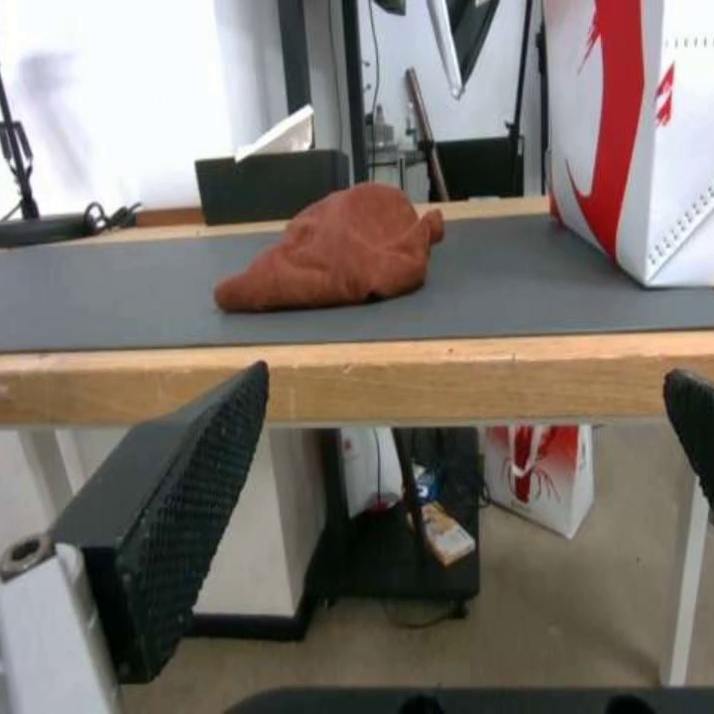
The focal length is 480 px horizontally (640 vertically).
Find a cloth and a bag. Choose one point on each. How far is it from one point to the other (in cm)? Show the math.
Cloth: pixel (354, 246), depth ≈ 29.9 cm
Bag: pixel (539, 467), depth ≈ 137.4 cm
Gap in the image plane ≈ 47.0 cm
Depth gap = 137.4 − 29.9 = 107.5 cm
Total distance = √(gap in the image plane² + depth gap²) = √(47.0² + 107.5²) = 117.3 cm
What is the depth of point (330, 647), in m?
1.138
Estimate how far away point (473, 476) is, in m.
1.477
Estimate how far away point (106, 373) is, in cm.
23.7
